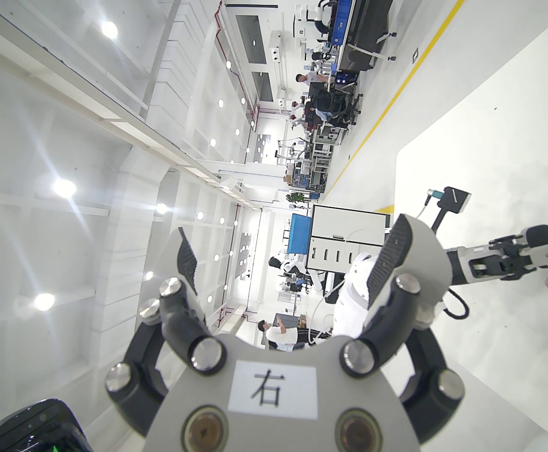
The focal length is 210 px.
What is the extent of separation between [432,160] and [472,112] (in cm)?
15.4

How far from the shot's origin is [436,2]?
63.01 inches

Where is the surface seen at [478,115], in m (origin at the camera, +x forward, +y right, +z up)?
(0.395, 0.440, 0.208)

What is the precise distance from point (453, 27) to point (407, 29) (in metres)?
1.100

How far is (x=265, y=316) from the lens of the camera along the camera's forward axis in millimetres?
5991

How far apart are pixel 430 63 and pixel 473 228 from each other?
2202 millimetres

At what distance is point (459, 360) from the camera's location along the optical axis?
385 millimetres

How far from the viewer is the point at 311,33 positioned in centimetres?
334.6

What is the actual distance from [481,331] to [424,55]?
2.546m

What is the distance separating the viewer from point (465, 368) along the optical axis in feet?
1.196

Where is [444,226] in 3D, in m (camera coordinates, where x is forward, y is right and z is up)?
(0.483, 0.429, -0.029)

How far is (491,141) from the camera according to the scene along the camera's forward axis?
0.363 m

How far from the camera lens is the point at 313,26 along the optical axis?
3.209 metres

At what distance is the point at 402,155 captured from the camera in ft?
2.356

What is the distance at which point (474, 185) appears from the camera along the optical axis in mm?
402

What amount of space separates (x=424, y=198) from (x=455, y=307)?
29.8cm

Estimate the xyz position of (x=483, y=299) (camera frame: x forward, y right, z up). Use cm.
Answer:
(35.1, 40.3, -16.1)
